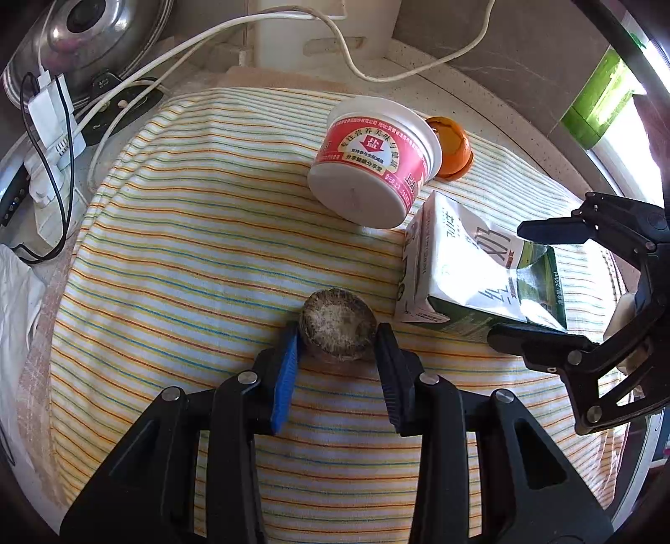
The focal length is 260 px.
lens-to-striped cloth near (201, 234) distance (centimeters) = 13.5
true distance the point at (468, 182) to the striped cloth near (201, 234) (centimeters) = 21.4
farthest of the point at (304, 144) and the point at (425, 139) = point at (304, 144)
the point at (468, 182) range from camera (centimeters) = 20.1
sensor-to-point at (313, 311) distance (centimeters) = 11.0
